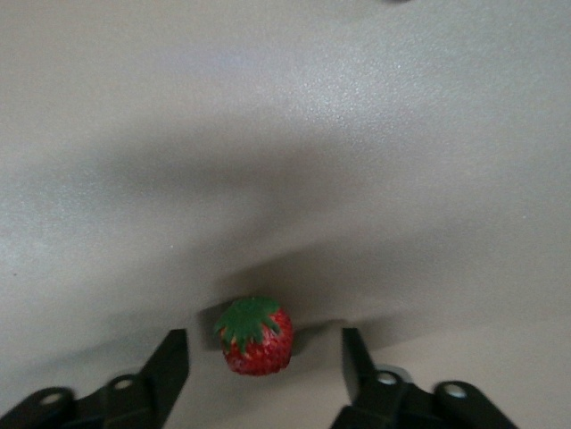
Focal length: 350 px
1. How far does the camera sit from the spot at [355, 194]?
1. 0.308 meters
2. 0.149 meters
3. 1.324 meters
4. 0.639 meters
2
2. How distant is the spot at [96, 42] from the strawberry at [258, 338]?
1. 0.200 meters
2. 0.294 meters
3. 0.137 meters
3
3. I want to know how far the strawberry at [258, 338] is from the camera.
1. 0.068 meters
2. 0.143 meters
2
4. Checking: how far is the spot at [355, 194] from the spot at [436, 337]?
1. 0.049 meters
2. 0.019 meters
3. 0.030 meters
4. 0.079 meters
4
5. depth from camera for the spot at [184, 170]
1. 0.889 meters
2. 0.489 meters
3. 0.268 meters
4. 0.148 meters
4
